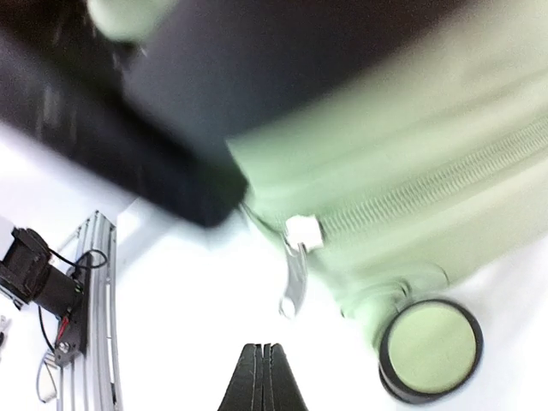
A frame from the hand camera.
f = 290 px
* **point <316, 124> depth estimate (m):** 0.090
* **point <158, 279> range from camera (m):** 0.327
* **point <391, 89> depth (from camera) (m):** 0.082
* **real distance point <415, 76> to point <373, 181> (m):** 0.041
